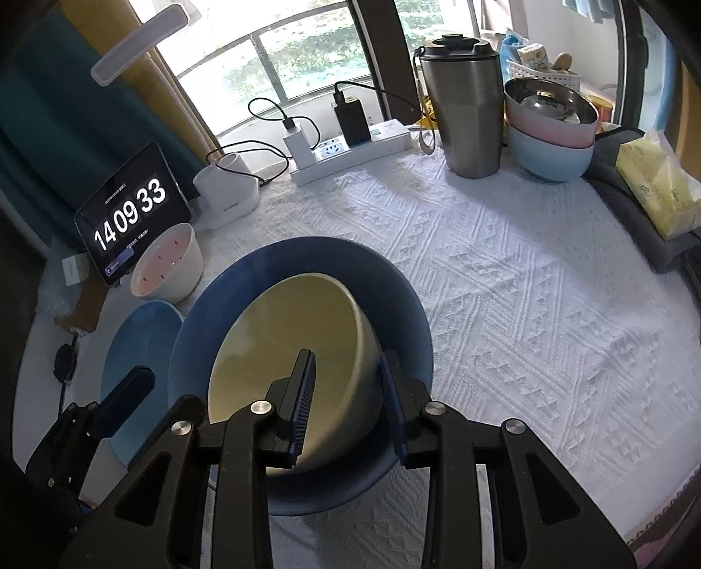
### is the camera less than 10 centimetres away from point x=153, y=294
nope

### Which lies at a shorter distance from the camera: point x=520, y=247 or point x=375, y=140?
Point x=520, y=247 sits closer.

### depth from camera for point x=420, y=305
Close to 12.6 centimetres.

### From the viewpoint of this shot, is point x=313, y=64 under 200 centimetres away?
yep

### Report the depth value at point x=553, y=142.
Depth: 18.1 centimetres.

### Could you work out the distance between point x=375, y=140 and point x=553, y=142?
The distance is about 24.1 centimetres.

